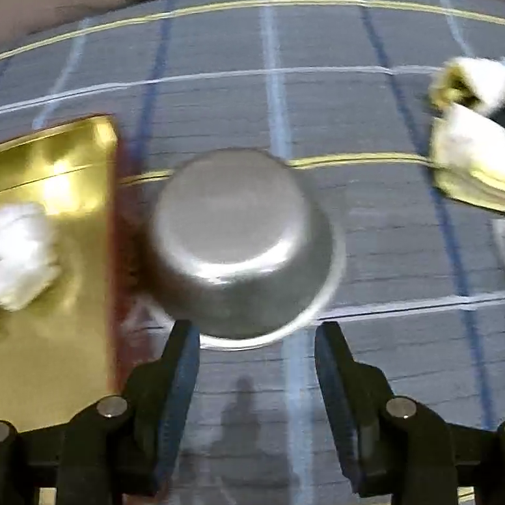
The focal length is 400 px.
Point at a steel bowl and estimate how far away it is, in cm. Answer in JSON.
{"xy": [246, 257], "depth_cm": 19.0}
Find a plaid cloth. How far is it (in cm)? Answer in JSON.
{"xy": [325, 69], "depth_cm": 32.4}
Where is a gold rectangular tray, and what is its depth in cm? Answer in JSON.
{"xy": [47, 360], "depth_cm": 20.2}
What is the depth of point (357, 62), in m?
0.329
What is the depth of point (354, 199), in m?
0.251
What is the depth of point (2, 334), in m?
0.210
